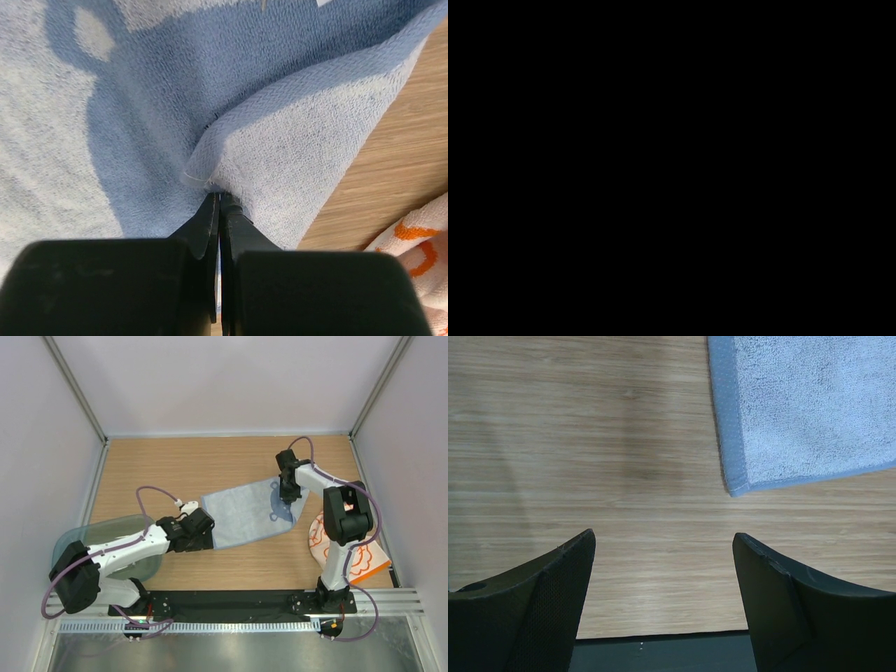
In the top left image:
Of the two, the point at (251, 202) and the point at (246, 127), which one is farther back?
point at (251, 202)
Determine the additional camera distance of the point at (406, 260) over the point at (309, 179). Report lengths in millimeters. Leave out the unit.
39
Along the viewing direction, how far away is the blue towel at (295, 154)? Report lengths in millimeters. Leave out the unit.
145
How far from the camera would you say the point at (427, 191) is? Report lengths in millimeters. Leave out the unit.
176
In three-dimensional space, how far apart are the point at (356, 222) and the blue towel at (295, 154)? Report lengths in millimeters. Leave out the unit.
79
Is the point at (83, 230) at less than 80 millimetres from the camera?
nope
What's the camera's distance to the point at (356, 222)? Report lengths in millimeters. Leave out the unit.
185
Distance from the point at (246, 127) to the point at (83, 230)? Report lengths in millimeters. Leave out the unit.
115
